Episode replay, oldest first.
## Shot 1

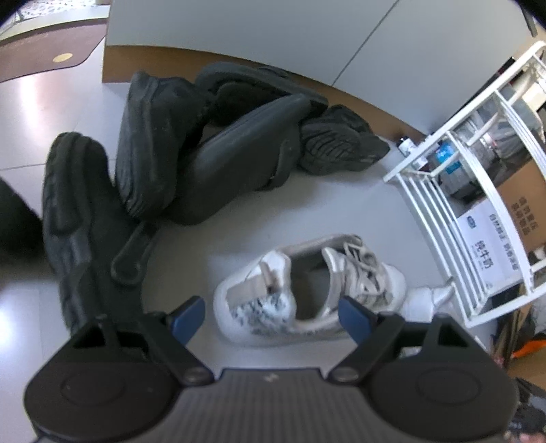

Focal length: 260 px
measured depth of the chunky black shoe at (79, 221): 6.1in
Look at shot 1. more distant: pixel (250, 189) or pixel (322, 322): pixel (250, 189)
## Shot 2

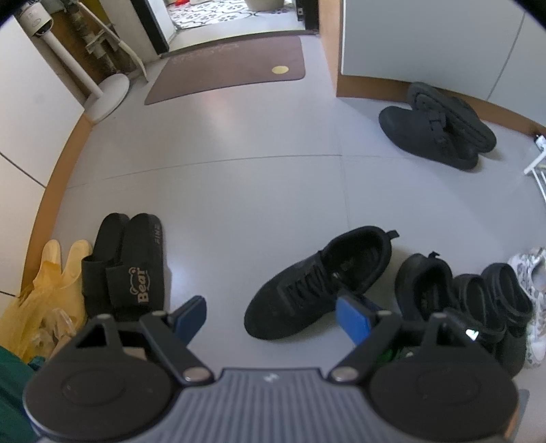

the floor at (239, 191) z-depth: 21.7in
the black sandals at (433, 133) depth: 18.4in
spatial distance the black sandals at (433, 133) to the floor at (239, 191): 19.1in
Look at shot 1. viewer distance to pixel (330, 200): 17.1in
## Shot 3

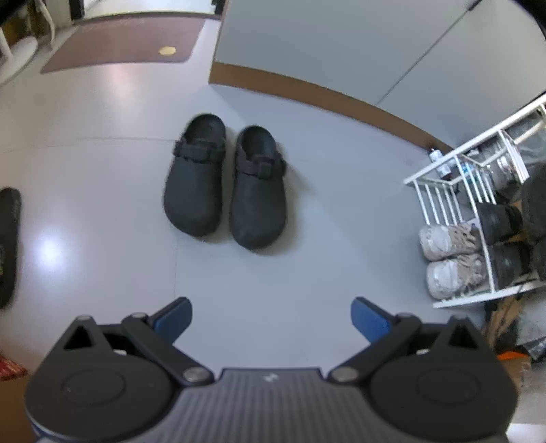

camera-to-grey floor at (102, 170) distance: 17.6in
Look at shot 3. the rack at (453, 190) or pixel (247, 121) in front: pixel (247, 121)
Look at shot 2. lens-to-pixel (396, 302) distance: 16.6in
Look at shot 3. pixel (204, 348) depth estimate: 16.6in
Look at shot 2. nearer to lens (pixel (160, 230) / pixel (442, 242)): pixel (442, 242)
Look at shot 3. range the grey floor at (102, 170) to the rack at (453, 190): 44.7in
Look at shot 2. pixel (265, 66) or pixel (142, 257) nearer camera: pixel (142, 257)
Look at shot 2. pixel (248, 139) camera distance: 23.7in
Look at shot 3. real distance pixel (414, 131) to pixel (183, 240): 32.9in
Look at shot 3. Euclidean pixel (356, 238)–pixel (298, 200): 6.9in
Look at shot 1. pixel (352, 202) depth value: 18.2in
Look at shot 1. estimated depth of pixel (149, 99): 8.7in
